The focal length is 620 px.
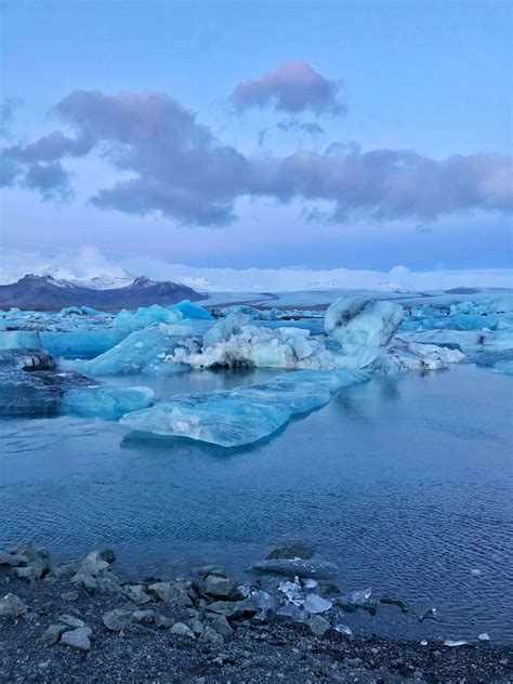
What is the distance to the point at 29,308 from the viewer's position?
42.1m

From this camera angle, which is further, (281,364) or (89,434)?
(281,364)

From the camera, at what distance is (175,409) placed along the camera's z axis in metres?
6.59

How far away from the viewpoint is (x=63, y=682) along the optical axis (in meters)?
2.21

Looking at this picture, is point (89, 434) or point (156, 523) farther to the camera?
point (89, 434)

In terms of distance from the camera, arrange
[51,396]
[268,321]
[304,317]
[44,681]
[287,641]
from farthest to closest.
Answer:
[304,317]
[268,321]
[51,396]
[287,641]
[44,681]

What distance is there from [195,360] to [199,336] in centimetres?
187

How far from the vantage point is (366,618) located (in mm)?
2947

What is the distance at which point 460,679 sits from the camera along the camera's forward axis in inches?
94.7

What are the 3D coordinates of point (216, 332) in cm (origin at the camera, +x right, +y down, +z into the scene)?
(-86, -20, 1341)

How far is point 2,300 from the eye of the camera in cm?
4628

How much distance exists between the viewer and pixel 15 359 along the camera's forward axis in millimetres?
9781

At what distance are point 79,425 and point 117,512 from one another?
3067mm

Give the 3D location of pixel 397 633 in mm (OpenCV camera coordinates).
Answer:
(645, 1332, 2824)

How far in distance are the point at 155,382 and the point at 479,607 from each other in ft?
27.6

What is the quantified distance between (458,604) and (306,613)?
769 mm

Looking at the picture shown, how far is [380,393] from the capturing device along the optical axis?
9906mm

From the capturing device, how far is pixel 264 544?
3.81m

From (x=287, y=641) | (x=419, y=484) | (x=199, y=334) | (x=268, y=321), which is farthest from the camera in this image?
(x=268, y=321)

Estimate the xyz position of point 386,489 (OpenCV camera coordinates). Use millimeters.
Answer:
(1031, 1167, 4887)

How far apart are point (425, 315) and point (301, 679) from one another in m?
24.5

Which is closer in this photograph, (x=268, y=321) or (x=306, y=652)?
(x=306, y=652)

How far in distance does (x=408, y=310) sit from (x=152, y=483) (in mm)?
29383
